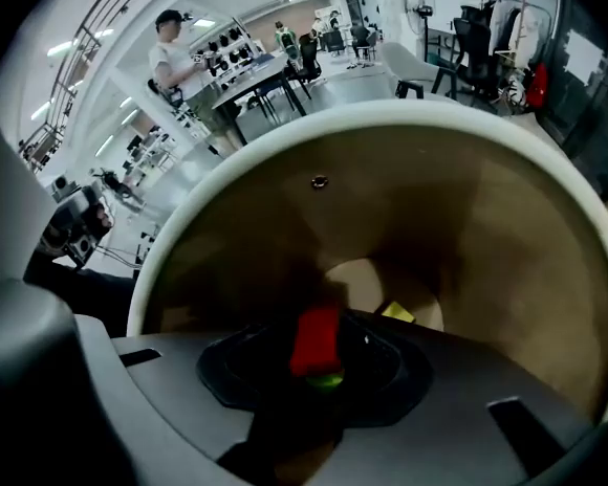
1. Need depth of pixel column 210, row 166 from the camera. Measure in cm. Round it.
209 cm
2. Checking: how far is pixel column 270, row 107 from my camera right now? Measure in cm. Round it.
203 cm
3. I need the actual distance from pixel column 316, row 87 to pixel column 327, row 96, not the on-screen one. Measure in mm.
579 mm
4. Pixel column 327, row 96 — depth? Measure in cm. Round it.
170 cm
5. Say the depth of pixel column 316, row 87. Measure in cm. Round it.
193 cm
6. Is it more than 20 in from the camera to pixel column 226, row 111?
yes
